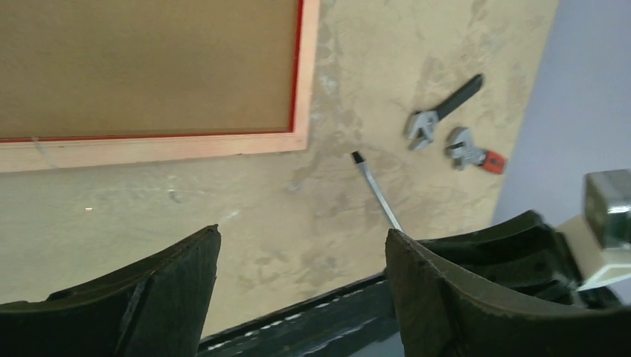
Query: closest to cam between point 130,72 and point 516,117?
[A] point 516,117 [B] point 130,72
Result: B
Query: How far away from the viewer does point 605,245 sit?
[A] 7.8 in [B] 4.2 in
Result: A
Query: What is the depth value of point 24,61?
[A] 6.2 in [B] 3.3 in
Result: A
